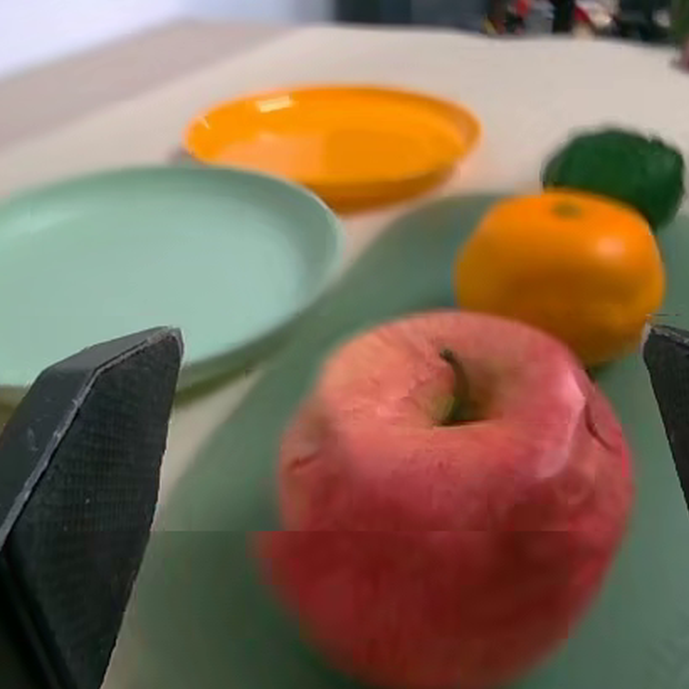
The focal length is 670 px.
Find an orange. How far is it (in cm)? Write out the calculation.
Position in the image: (563, 262)
Edges: (478, 225), (658, 309)
Span in the image = √((658 − 478)² + (309 − 225)²) = 199 px
True span ≈ 6.7 cm
Depth = focal length × true span / span in the image = 670 × 6.7 / 199 = 22.6 cm
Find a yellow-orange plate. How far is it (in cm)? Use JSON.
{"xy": [325, 128], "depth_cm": 48.3}
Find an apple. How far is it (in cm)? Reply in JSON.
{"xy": [456, 469], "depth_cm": 11.9}
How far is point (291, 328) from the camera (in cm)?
26.0
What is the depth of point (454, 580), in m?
0.115
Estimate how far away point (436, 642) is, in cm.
11.9
